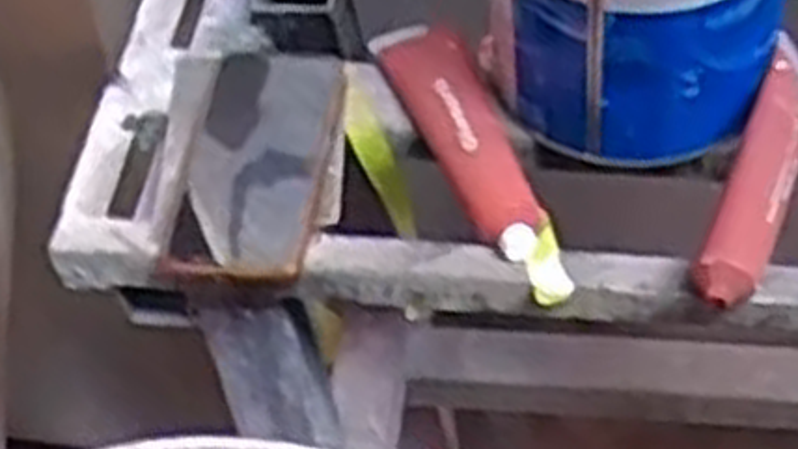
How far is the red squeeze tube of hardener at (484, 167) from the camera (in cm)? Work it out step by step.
Edges: (403, 30), (567, 302)
Real size: about 17.4 cm
Size in the image = sqrt((567 - 403)^2 + (302 - 30)^2) = 318 px
Focal length: about 1470 px
Depth = focal length * real size / size in the image = 1470 * 17.4 / 318 = 80.4 cm
